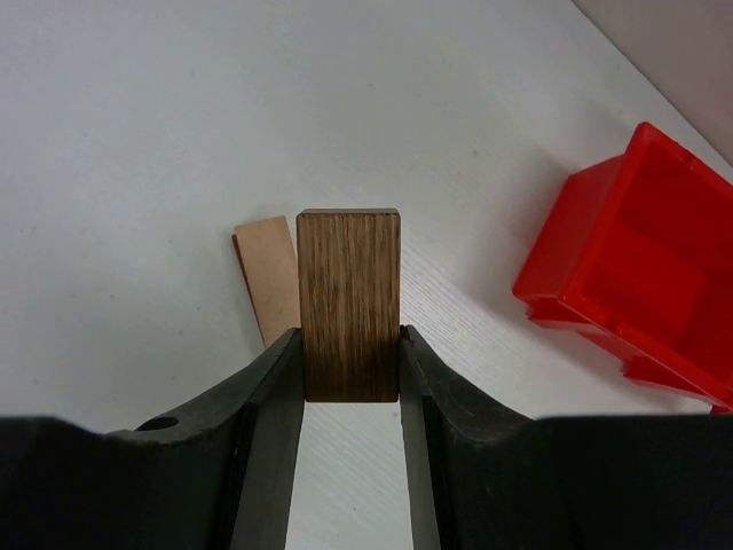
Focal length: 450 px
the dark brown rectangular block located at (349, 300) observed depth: 134 mm
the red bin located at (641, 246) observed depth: 337 mm
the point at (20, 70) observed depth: 265 mm
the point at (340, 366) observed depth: 137 mm
